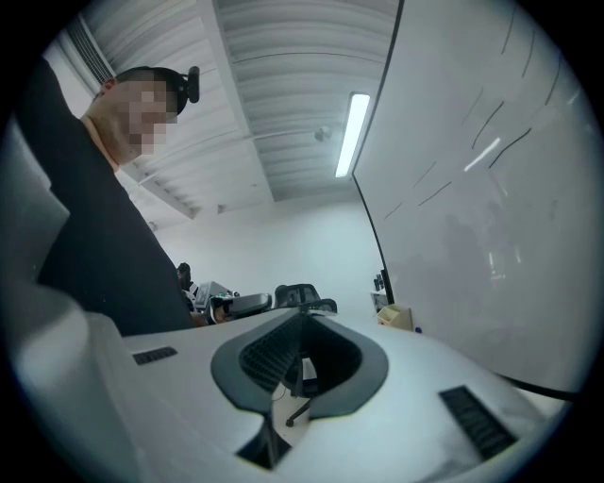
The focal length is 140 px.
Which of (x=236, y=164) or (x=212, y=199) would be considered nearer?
(x=236, y=164)

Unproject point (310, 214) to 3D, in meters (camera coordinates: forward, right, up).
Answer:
(2.718, 0.135, 0.482)

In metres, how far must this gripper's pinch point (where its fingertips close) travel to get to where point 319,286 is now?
2.37

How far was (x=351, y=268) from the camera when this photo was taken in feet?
7.79

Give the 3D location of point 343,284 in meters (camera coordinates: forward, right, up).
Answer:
(2.310, 0.696, -0.765)

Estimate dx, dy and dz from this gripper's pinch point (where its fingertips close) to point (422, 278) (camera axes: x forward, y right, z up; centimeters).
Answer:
(29.1, 41.8, -8.3)

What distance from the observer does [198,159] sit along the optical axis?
1650 mm

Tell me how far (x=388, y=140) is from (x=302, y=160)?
1.96 metres

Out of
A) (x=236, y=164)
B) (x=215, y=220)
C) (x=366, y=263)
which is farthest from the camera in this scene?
(x=215, y=220)

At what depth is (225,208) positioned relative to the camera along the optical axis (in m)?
2.96

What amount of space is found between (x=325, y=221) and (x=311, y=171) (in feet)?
3.11

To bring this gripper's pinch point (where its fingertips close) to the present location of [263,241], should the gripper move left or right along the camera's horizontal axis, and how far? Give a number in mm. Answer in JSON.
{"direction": "left", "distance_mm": 735}

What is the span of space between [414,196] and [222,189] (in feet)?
9.41

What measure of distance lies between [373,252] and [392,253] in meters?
2.05

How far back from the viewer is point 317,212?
271.6 cm

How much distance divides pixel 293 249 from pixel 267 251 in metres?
0.49

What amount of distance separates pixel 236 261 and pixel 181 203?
68.98 inches

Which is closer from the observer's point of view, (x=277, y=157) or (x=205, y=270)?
(x=277, y=157)

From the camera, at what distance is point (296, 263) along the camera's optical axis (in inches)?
97.46

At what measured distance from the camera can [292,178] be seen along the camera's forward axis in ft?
8.25

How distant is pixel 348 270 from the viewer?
2370 millimetres

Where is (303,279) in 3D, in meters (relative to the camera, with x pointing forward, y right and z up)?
(2.394, 0.007, -0.692)

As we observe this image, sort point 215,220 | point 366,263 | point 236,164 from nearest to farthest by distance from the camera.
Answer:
point 236,164 → point 366,263 → point 215,220

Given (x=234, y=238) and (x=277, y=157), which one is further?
(x=234, y=238)

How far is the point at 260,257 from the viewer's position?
8.387 ft

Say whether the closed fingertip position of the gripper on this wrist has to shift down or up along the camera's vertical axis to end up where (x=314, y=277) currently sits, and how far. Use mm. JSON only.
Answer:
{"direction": "down", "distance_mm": 605}

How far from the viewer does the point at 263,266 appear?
8.220 ft
